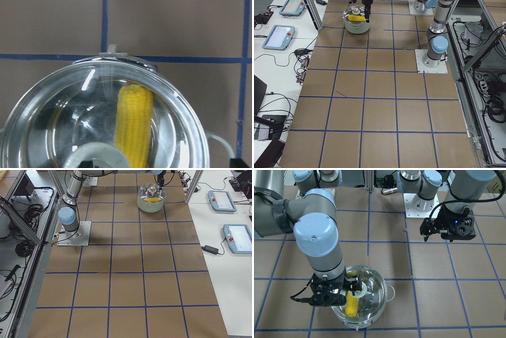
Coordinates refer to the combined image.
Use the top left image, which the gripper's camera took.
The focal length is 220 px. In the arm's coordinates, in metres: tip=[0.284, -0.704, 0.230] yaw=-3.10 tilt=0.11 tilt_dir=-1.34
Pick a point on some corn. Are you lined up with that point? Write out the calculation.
Corn: pixel (132, 132)
Where the gripper would land: (154, 123)
Offset right in the picture ≈ -0.030 m
Offset up in the picture ≈ -0.004 m
Picture right, in the arm's axes = (cos(yaw), sin(yaw)) = (cos(-3.10), sin(-3.10)) = (-0.999, -0.042)
Picture up, in the arm's axes = (-sin(yaw), cos(yaw)) = (0.042, -0.999)
Move = offset right * picture right + offset up * picture up = -0.030 * (-0.999, -0.042) + (-0.004) * (0.042, -0.999) = (0.030, 0.005) m
Goal = tip + move = (0.284, -0.704) + (0.030, 0.005) = (0.314, -0.699) m
Length of the move = sqrt(0.030^2 + 0.005^2) = 0.030 m
Lined up (within 0.02 m)? 0.030 >= 0.02, so no
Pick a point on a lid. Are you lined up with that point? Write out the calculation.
Lid: pixel (180, 126)
Where the gripper would land: (154, 123)
Offset right in the picture ≈ 0.032 m
Offset up in the picture ≈ 0.005 m
Picture right, in the arm's axes = (cos(yaw), sin(yaw)) = (cos(-3.10), sin(-3.10)) = (-0.999, -0.042)
Picture up, in the arm's axes = (-sin(yaw), cos(yaw)) = (0.042, -0.999)
Move = offset right * picture right + offset up * picture up = 0.032 * (-0.999, -0.042) + 0.005 * (0.042, -0.999) = (-0.032, -0.006) m
Goal = tip + move = (0.284, -0.704) + (-0.032, -0.006) = (0.252, -0.710) m
Length of the move = sqrt((-0.032)^2 + (-0.006)^2) = 0.033 m
Lined up (within 0.02 m)? 0.033 >= 0.02, so no
